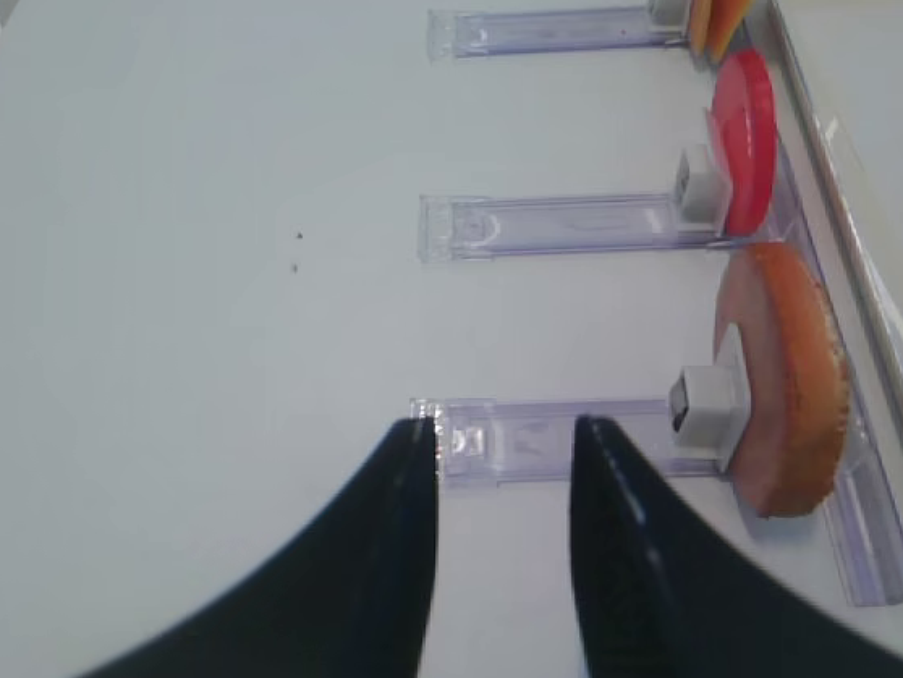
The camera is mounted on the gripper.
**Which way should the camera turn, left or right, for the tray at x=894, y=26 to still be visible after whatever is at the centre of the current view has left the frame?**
Right

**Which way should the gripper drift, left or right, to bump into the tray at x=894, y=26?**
Right

